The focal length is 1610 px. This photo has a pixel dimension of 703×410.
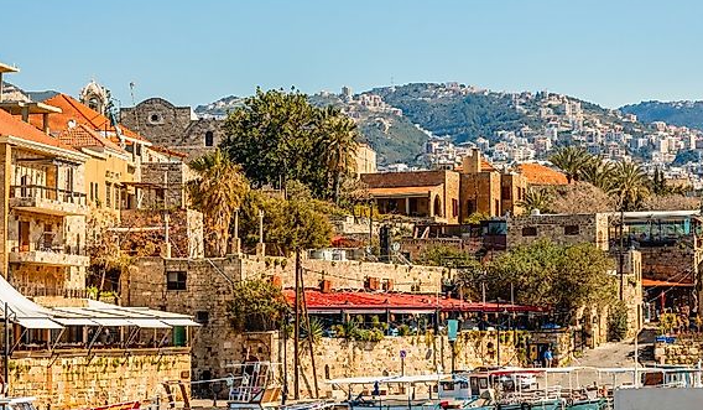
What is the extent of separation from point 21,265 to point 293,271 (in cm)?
1375

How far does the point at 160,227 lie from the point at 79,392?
13.8m

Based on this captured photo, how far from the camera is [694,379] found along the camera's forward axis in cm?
5259

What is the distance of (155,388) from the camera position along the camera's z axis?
59911 mm

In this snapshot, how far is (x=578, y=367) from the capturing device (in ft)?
235

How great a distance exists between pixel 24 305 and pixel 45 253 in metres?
7.05

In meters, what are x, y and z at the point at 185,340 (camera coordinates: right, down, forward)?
(-6.44, 5.22, 62.54)

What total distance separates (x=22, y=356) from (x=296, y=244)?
26238 millimetres

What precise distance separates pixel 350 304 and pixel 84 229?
11431 mm

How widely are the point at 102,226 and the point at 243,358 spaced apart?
28.8ft

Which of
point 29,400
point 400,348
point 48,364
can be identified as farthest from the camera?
point 400,348

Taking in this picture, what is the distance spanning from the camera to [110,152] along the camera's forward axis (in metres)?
73.1

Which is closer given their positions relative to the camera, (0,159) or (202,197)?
(0,159)

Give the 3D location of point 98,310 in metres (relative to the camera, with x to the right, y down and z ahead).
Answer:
(-9.16, 3.81, 58.63)

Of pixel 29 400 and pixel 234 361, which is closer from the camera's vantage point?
pixel 29 400

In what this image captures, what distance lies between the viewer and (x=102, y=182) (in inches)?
2802

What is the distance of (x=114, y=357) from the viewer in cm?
5812

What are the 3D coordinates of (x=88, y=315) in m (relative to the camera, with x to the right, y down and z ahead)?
(-9.13, 3.83, 56.26)

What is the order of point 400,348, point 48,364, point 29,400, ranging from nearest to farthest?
point 29,400 < point 48,364 < point 400,348

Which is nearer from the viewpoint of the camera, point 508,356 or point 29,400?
point 29,400

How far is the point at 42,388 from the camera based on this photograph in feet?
181

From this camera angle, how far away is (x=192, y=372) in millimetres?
64483

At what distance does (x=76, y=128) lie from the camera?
74445mm
